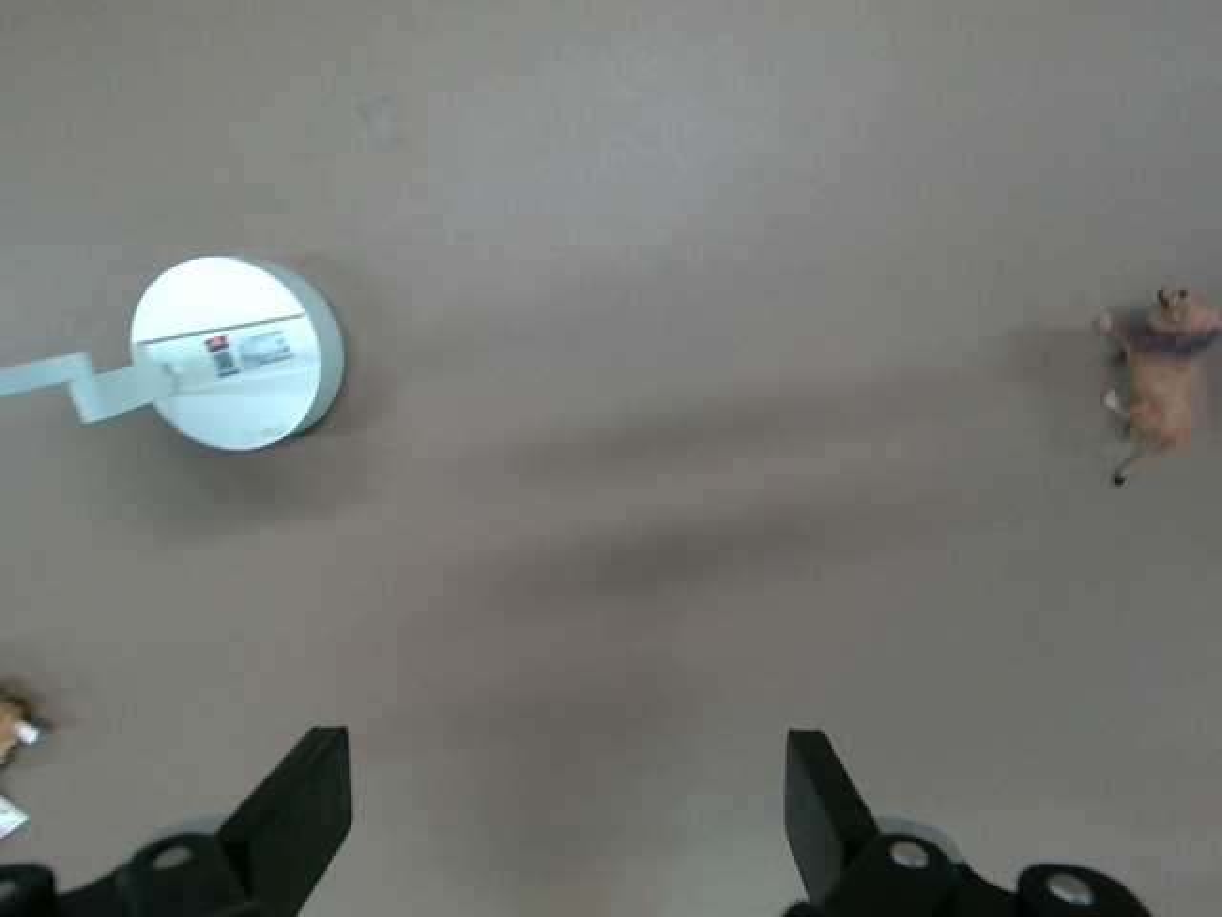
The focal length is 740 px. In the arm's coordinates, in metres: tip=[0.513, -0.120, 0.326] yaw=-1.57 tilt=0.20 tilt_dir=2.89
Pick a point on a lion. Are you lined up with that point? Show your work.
Lion: at (1161, 373)
Where the gripper would land: (625, 419)
Offset right in the picture ≈ 0.313 m
Offset up in the picture ≈ 0.032 m
Picture right, in the arm's axes = (cos(yaw), sin(yaw)) = (cos(-1.57), sin(-1.57)) = (0.001, -1.000)
Picture up, in the arm's axes = (-sin(yaw), cos(yaw)) = (1.000, 0.001)
Move = offset right × picture right + offset up × picture up = 0.313 × (0.001, -1.000) + 0.032 × (1.000, 0.001) = (0.032, -0.313) m
Target = tip + move = (0.513, -0.120) + (0.032, -0.313) = (0.545, -0.433) m
Distance to move = √(0.032² + (-0.313)²) = 0.315 m
Lined up (within 0.02 m)? 0.315 ≥ 0.02, so no
